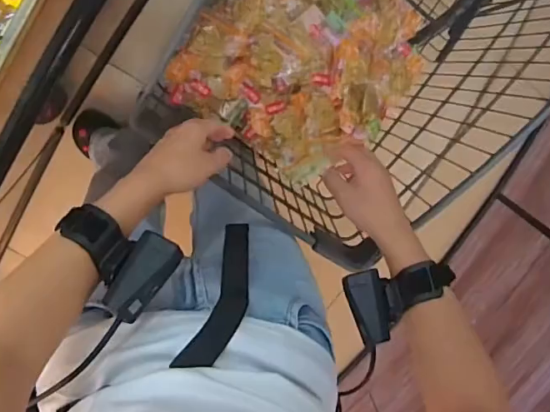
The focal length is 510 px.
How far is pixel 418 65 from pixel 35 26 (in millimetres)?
610

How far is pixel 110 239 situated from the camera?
37.7cm

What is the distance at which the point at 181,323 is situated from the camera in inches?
15.91

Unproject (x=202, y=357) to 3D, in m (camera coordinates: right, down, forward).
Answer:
(-0.051, 0.117, 0.378)

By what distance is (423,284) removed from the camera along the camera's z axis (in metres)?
0.443

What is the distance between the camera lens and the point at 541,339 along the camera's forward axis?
103.7 cm

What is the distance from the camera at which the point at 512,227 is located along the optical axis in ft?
4.198

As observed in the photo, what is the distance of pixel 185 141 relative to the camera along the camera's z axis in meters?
0.454

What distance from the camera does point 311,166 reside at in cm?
77.9

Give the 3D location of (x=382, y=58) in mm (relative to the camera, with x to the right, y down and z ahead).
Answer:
(172, -223, 768)

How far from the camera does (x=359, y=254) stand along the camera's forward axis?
2.157ft

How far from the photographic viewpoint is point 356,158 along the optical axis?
0.520 meters

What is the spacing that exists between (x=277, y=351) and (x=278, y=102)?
40.4 centimetres

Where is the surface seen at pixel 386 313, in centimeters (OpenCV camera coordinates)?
(10.3, 9.9, 45.4)
